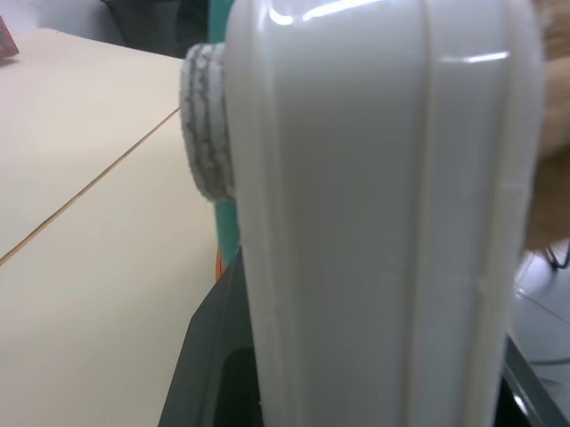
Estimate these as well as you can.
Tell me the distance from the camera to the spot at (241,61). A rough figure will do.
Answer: 2 inches.
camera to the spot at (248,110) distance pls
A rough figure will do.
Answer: 2 inches.
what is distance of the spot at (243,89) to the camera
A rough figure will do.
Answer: 2 inches.
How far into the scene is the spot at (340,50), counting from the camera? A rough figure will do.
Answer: 2 inches.
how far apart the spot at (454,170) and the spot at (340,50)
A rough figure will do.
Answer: 1 inch.
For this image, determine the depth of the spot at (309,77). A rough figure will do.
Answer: 2 inches.
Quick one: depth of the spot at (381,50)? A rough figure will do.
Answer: 2 inches.
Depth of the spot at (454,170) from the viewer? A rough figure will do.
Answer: 2 inches.
